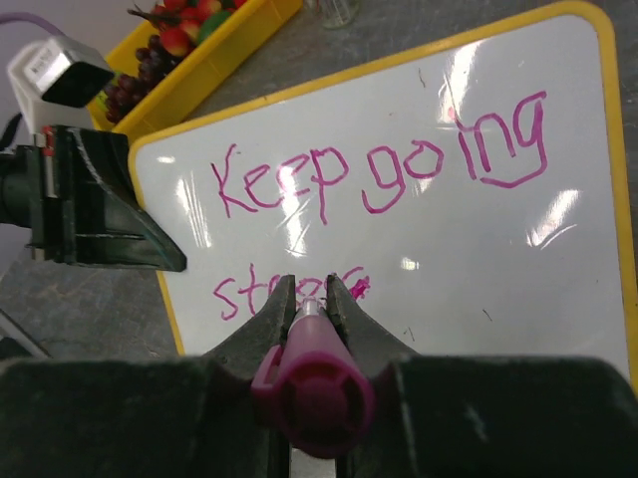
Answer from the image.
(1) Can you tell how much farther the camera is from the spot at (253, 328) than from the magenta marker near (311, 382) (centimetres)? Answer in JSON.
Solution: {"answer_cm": 3.4}
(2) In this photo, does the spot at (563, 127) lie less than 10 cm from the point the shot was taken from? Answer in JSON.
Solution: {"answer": false}
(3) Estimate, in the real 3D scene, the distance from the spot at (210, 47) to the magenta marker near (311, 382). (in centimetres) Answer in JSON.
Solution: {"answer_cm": 57.0}
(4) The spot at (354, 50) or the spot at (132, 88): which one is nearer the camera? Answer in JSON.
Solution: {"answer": "spot at (354, 50)"}
